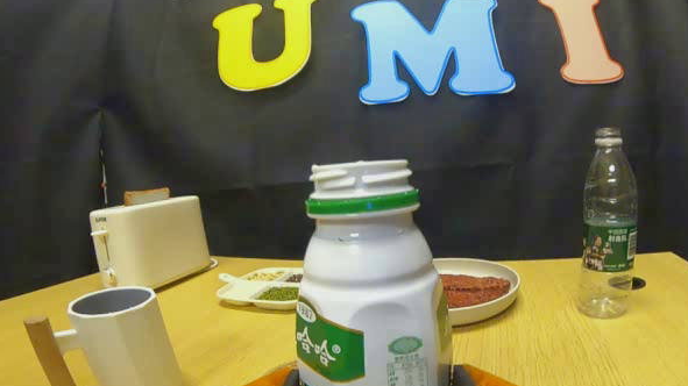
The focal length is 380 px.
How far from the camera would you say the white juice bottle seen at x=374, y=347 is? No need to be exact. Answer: 11 centimetres
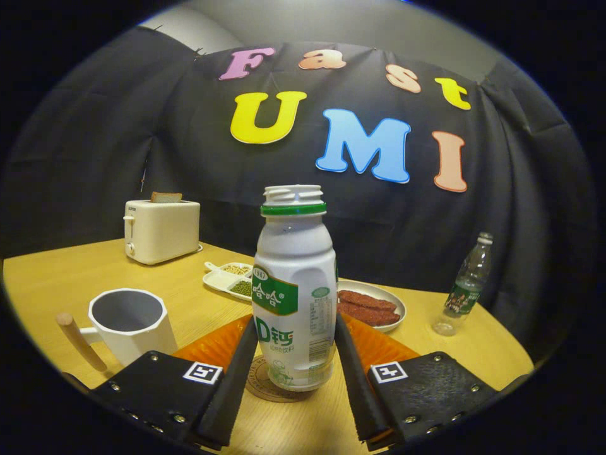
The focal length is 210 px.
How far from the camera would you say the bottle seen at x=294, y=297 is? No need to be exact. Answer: 10 centimetres
